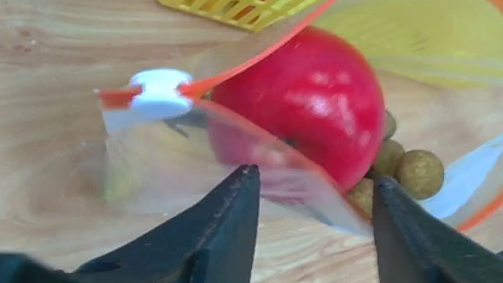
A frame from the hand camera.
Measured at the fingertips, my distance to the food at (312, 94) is 5.3 cm.
